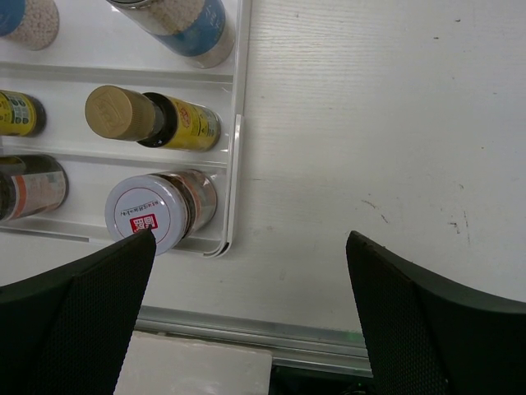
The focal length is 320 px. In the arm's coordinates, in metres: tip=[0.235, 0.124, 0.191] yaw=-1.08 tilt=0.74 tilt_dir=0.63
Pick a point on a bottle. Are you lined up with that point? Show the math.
Bottle: pixel (154, 119)
Where the gripper would land if lowered straight down: (279, 191)
Gap right in the picture ≈ -0.064 m
Gap up in the picture ≈ 0.058 m
Picture right, in the arm's axes = (cos(yaw), sin(yaw)) = (cos(-1.08), sin(-1.08)) = (0.471, -0.882)
Picture up, in the arm's axes = (-sin(yaw), cos(yaw)) = (0.882, 0.471)
Move = gap right × picture right + gap up × picture up = -0.064 × (0.471, -0.882) + 0.058 × (0.882, 0.471) = (0.021, 0.084) m
New position = tip + move = (0.235, 0.124) + (0.021, 0.084) = (0.256, 0.208) m
Length of the move = √(0.021² + 0.084²) = 0.087 m
Lined up (within 0.02 m)? 0.087 ≥ 0.02, so no
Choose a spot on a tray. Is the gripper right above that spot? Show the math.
Tray: pixel (94, 53)
Where the gripper would land if lowered straight down: (279, 191)
Gap right in the picture ≈ -0.186 m
Gap up in the picture ≈ 0.136 m
Picture right, in the arm's axes = (cos(yaw), sin(yaw)) = (cos(-1.08), sin(-1.08)) = (0.471, -0.882)
Picture up, in the arm's axes = (-sin(yaw), cos(yaw)) = (0.882, 0.471)
Move = gap right × picture right + gap up × picture up = -0.186 × (0.471, -0.882) + 0.136 × (0.882, 0.471) = (0.032, 0.228) m
New position = tip + move = (0.235, 0.124) + (0.032, 0.228) = (0.267, 0.352) m
Length of the move = √(0.032² + 0.228²) = 0.230 m
Lined up (within 0.02 m)? 0.230 ≥ 0.02, so no
